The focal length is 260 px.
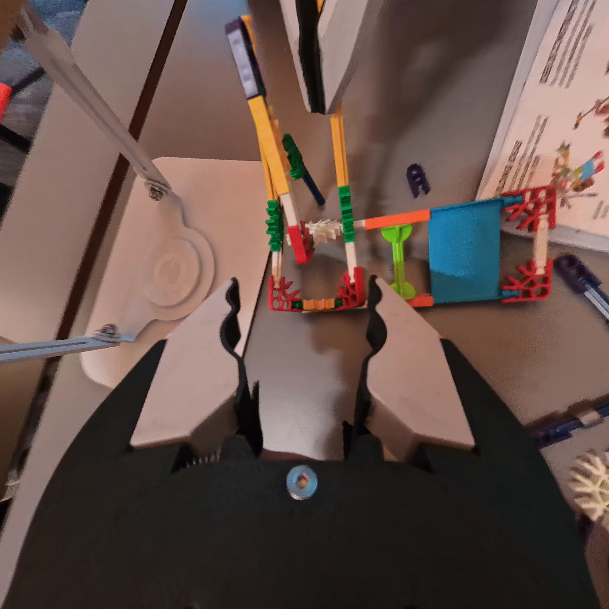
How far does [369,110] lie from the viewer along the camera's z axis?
209 millimetres

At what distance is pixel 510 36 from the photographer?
18.7 cm

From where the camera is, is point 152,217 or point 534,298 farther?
point 152,217

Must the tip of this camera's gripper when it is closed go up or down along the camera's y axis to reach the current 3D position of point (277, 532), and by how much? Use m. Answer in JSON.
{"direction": "down", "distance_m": 0.054}

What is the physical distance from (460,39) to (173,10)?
1.038ft

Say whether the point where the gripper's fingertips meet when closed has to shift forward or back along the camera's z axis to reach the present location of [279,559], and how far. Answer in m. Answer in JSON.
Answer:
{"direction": "back", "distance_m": 0.111}

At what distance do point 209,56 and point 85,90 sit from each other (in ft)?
0.659

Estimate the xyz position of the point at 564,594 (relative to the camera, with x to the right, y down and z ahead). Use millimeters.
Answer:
(41, 45, 40)

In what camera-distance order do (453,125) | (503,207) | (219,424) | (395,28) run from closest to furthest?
(219,424) → (503,207) → (453,125) → (395,28)

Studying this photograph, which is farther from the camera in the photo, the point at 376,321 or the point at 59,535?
the point at 376,321

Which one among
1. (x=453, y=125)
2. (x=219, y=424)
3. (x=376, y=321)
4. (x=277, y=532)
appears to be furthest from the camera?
(x=453, y=125)

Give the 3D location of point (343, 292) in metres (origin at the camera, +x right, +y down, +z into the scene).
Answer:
(0.025, -0.008, 0.163)

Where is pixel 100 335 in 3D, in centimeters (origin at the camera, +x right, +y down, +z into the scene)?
(-16.7, 2.6, 20.9)

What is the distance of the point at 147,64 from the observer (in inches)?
11.45

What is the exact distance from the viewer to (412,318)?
3.91 inches

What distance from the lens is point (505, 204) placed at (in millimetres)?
143

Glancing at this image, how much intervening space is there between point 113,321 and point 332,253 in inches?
8.38

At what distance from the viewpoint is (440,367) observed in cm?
7.9

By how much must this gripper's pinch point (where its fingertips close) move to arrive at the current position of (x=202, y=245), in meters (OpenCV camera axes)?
(-0.089, -0.036, 0.071)

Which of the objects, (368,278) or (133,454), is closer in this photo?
(133,454)

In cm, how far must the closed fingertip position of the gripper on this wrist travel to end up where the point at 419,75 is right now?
19.5

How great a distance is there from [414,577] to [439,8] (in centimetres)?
33.9

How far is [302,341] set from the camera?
7.64 inches

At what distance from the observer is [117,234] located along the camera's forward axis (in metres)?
0.263

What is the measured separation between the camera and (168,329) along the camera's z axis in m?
0.224

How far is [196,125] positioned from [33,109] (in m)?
2.764

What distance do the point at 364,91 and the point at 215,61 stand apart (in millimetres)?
166
